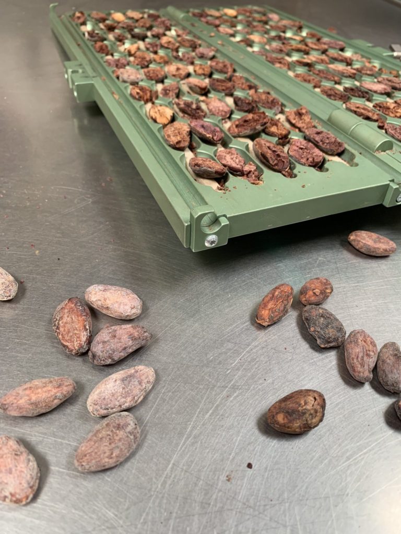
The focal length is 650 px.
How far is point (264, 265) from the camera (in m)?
0.257
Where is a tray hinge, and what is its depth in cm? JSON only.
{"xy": [360, 131], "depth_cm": 27.7}
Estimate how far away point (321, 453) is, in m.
0.201
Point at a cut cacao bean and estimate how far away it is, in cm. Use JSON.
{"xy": [272, 156], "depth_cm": 25.6}
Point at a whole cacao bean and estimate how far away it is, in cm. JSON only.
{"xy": [120, 391], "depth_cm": 20.7}
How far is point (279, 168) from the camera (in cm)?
25.3
